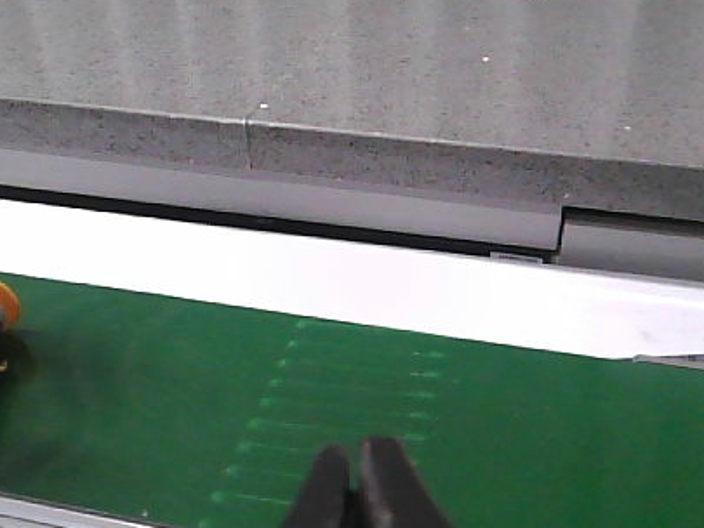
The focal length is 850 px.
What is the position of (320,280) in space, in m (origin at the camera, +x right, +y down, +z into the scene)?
(-0.022, 0.012, 0.604)

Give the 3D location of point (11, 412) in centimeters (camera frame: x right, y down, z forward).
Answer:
(-15.9, 6.9, 40.1)

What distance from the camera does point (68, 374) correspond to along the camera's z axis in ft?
1.388

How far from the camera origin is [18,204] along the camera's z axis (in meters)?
0.698

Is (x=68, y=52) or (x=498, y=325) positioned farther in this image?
(x=68, y=52)

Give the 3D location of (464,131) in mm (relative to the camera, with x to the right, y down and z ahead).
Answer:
(78, -91, 590)

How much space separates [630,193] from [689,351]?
0.108 m

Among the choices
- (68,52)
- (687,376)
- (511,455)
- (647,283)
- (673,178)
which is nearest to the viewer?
(511,455)

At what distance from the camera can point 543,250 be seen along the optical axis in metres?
0.622

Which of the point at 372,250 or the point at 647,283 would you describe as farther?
the point at 372,250

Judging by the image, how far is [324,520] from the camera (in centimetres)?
8.9

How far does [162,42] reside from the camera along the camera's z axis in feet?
2.424

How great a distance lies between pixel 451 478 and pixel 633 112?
35.5 centimetres

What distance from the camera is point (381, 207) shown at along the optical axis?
62.9cm

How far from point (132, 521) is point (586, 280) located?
0.366 m

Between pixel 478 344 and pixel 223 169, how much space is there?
279 mm

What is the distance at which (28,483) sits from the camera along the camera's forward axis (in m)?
0.365

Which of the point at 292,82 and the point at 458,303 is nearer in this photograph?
the point at 458,303

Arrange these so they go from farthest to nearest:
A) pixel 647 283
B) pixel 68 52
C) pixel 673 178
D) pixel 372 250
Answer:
pixel 68 52, pixel 372 250, pixel 647 283, pixel 673 178

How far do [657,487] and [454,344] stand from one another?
4.72 inches

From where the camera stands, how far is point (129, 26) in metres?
0.774

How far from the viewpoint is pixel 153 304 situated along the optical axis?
18.48 inches

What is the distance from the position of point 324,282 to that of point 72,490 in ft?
0.892
